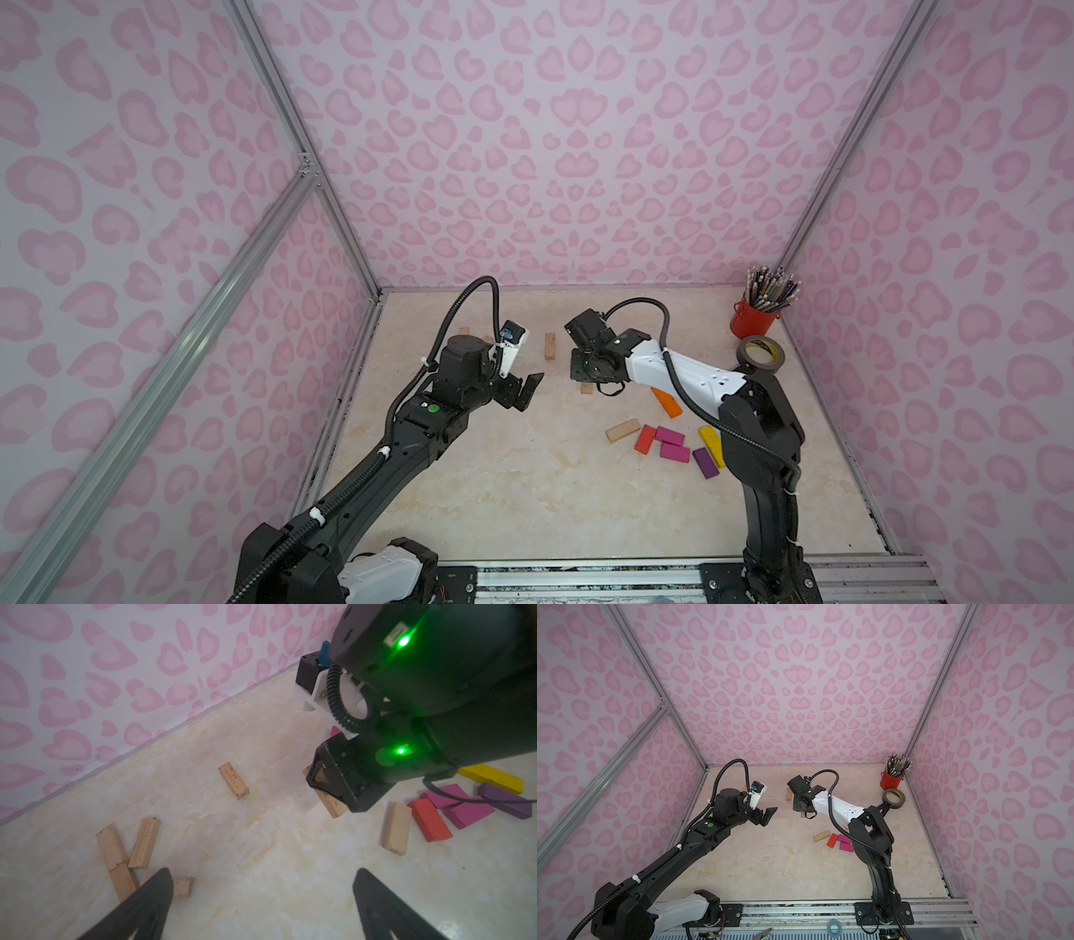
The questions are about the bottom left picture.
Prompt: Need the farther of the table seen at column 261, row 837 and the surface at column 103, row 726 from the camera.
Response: The surface at column 103, row 726

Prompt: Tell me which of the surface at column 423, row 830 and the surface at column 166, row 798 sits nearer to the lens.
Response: The surface at column 423, row 830

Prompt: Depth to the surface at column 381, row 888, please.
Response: 3.0in

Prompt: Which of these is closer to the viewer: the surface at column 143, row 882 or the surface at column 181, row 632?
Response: The surface at column 143, row 882

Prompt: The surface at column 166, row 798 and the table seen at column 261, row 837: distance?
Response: 7.9in

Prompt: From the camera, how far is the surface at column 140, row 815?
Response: 13.9in

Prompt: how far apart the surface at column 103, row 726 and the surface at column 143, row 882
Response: 12.4in

